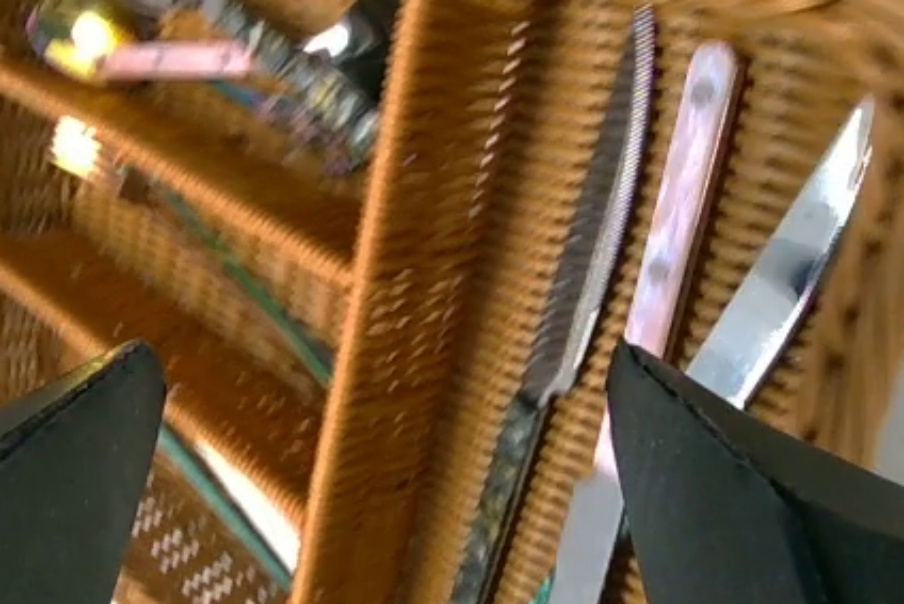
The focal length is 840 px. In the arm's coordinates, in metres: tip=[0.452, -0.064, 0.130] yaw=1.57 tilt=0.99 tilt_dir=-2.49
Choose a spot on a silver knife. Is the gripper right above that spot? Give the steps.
Silver knife: pixel (587, 259)
Where the gripper would land: (649, 294)
Error right in the picture ≈ -0.024 m
Error up in the picture ≈ 0.005 m
Picture right, in the arm's axes = (cos(yaw), sin(yaw)) = (cos(1.57), sin(1.57)) = (0.001, 1.000)
Picture up, in the arm's axes = (-sin(yaw), cos(yaw)) = (-1.000, 0.001)
Move = error right * picture right + error up * picture up = -0.024 * (0.001, 1.000) + 0.005 * (-1.000, 0.001) = (-0.005, -0.024) m
New position = tip + move = (0.452, -0.064) + (-0.005, -0.024) = (0.447, -0.088) m
Distance to move = sqrt((-0.005)^2 + (-0.024)^2) = 0.025 m
Lined up (within 0.02 m)? 0.025 >= 0.02, so no
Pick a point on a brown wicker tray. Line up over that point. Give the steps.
Brown wicker tray: pixel (416, 261)
Where the gripper would land: (649, 294)
Error right in the picture ≈ -0.063 m
Error up in the picture ≈ 0.004 m
Picture right, in the arm's axes = (cos(yaw), sin(yaw)) = (cos(1.57), sin(1.57)) = (0.001, 1.000)
Picture up, in the arm's axes = (-sin(yaw), cos(yaw)) = (-1.000, 0.001)
Move = error right * picture right + error up * picture up = -0.063 * (0.001, 1.000) + 0.004 * (-1.000, 0.001) = (-0.004, -0.063) m
New position = tip + move = (0.452, -0.064) + (-0.004, -0.063) = (0.448, -0.127) m
Distance to move = sqrt((-0.004)^2 + (-0.063)^2) = 0.063 m
Lined up already (within 0.02 m)? 0.063 >= 0.02, so no
